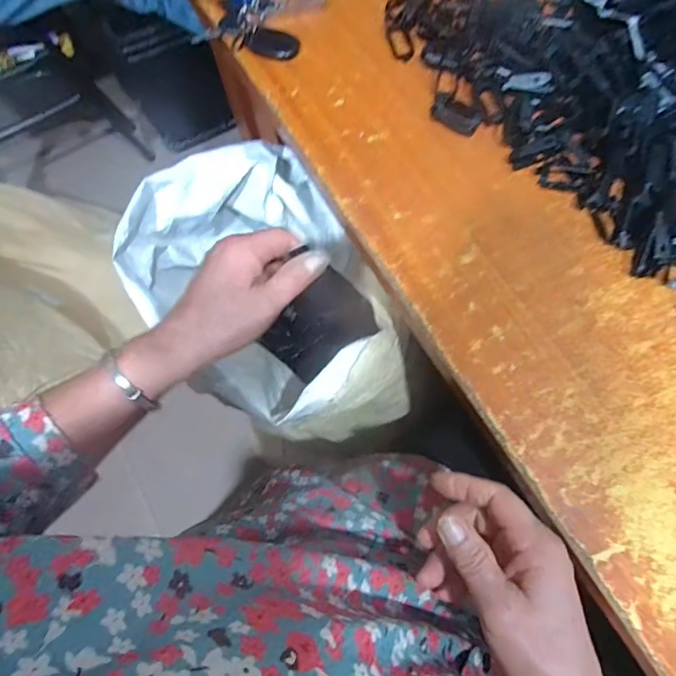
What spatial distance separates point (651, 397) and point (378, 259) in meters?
0.256

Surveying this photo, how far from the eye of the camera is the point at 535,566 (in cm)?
26.4

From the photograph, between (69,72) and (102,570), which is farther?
(69,72)

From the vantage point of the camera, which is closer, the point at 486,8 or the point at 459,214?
the point at 459,214

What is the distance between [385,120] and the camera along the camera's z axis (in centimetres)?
48.0

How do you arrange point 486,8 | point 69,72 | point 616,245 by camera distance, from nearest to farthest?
point 616,245
point 486,8
point 69,72

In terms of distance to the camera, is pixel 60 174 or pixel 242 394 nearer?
pixel 242 394

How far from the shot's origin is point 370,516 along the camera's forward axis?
1.265 ft

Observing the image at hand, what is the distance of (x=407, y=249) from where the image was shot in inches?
16.88

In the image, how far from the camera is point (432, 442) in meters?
0.481

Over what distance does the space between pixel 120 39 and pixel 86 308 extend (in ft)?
1.873

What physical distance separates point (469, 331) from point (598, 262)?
137 mm

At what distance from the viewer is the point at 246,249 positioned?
32.2 centimetres

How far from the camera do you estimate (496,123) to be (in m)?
0.469

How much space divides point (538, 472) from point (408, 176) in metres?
0.292

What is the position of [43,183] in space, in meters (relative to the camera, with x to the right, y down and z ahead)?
(-0.776, -0.407, 1.243)

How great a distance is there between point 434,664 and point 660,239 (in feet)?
1.231

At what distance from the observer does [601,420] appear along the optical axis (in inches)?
14.80

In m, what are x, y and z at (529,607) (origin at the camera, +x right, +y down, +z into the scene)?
(0.106, 0.148, 0.253)

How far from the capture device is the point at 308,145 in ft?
1.549

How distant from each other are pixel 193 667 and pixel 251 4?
0.600 metres

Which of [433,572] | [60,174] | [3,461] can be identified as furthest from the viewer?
[60,174]

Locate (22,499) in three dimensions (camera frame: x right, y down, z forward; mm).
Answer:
(-191, 98, 283)
